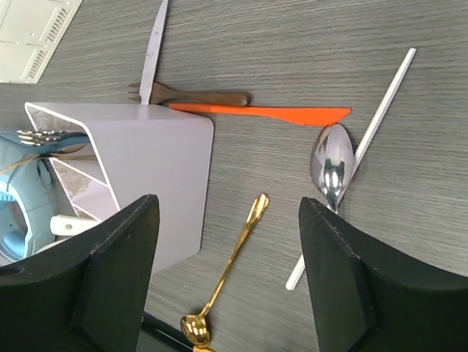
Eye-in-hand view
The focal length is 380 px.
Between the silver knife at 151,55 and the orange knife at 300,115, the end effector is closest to the orange knife.
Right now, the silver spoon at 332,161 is 0.15 m from the gripper tips.
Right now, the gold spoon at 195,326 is 0.30 m from the gripper tips.
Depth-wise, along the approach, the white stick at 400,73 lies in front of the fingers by 0.12 m.
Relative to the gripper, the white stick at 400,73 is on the right.
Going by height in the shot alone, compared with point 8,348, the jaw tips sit higher.
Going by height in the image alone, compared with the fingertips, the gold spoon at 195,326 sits lower.
